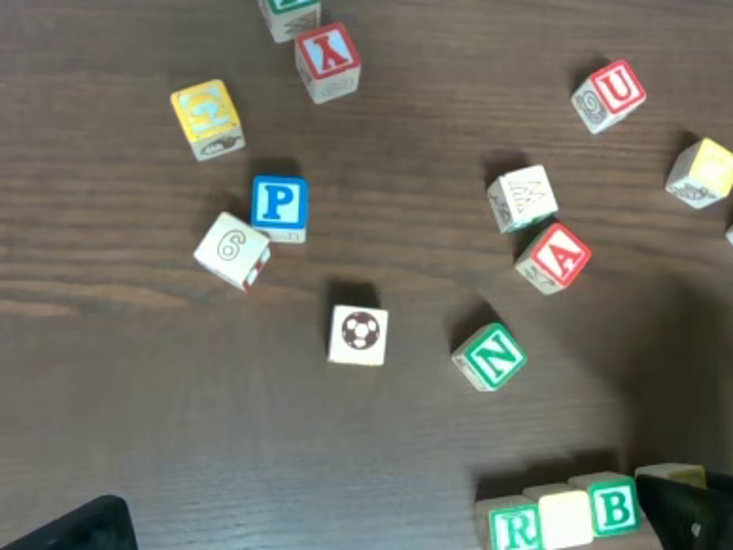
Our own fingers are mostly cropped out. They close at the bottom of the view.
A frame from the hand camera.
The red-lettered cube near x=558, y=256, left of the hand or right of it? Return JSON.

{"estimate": "right"}

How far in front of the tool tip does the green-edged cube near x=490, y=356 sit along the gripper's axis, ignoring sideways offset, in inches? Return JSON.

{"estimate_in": 9.3}

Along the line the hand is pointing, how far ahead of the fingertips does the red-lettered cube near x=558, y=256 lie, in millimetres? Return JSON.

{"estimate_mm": 275}

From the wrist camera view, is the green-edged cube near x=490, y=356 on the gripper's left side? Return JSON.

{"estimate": false}

